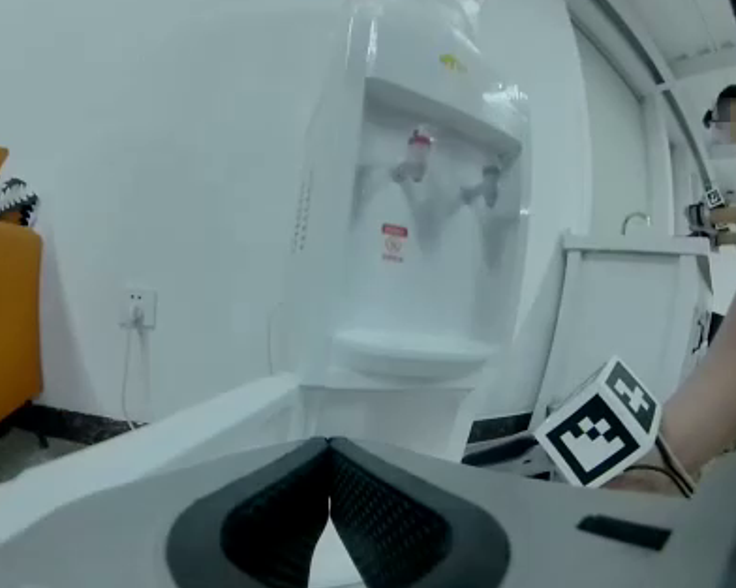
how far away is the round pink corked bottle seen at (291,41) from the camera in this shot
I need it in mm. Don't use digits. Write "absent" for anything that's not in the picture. absent
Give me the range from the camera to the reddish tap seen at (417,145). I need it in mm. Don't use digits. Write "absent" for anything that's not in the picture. two hundred ninety millimetres
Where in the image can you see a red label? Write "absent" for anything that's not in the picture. (395,241)
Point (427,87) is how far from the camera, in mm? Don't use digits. three hundred millimetres
